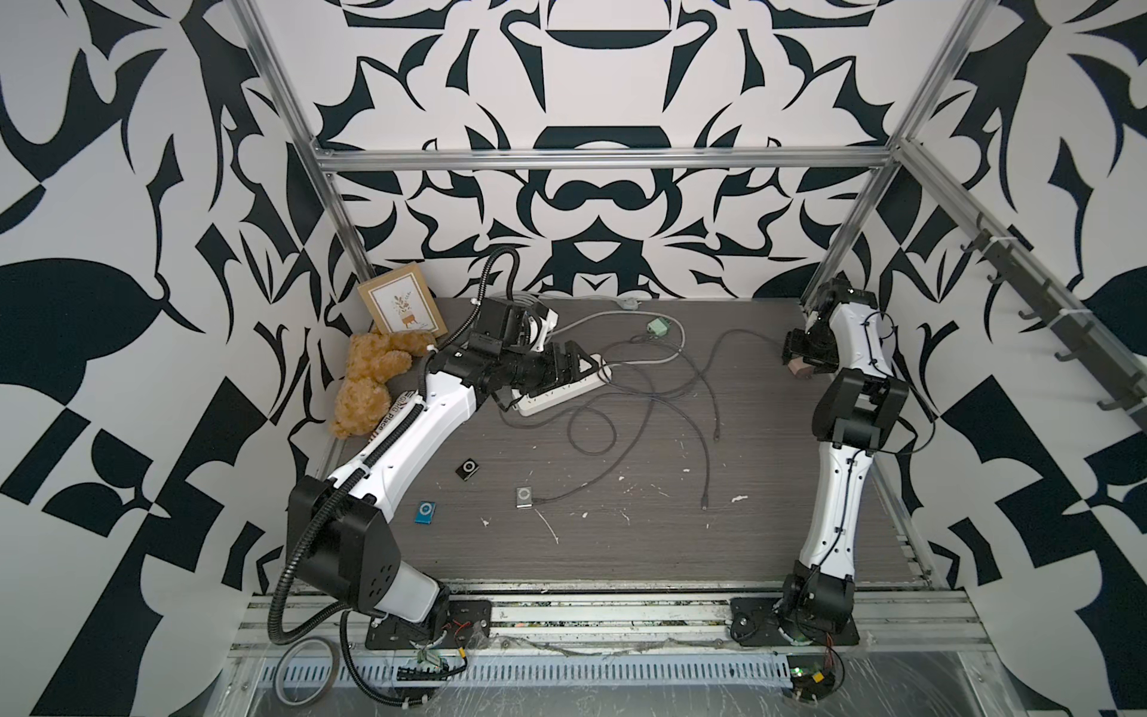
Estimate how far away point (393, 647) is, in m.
0.728
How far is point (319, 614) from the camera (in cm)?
45.2
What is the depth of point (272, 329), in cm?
84.2
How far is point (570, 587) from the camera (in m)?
0.812
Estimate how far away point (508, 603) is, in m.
0.781
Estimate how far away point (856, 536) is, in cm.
67.4
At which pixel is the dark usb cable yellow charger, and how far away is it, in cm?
(656, 397), 103.0 cm
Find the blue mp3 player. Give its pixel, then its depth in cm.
(425, 511), 86.5 cm
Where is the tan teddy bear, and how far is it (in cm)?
(374, 359), 99.0 cm
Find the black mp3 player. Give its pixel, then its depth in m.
(468, 468), 0.921 m
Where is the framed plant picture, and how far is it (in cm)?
(399, 300), 107.0 cm
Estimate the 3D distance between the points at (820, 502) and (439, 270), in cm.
99.2
